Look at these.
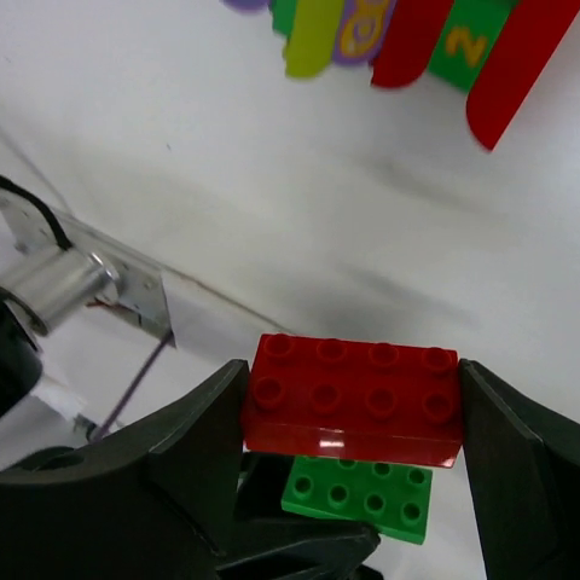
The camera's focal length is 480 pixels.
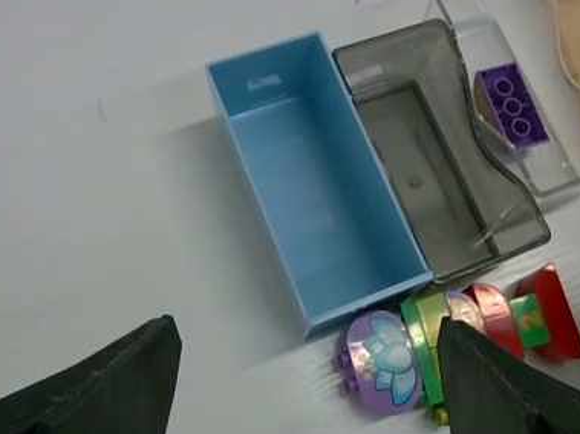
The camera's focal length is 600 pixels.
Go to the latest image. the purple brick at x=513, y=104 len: 63 mm
